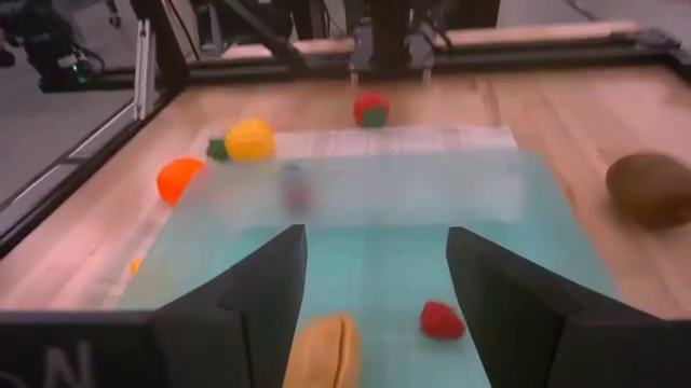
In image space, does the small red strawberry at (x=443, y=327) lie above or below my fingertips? below
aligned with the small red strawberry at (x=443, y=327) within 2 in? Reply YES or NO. NO
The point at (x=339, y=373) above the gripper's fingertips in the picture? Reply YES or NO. NO
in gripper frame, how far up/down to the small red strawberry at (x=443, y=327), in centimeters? 9.4 down
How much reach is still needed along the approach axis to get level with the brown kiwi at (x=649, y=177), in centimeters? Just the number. 15.0
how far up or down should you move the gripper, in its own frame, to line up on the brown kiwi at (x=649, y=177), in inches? 0.9 down
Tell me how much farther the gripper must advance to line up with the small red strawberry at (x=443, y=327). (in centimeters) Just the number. 7.3
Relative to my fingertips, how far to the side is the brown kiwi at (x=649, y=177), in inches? 8.5 right
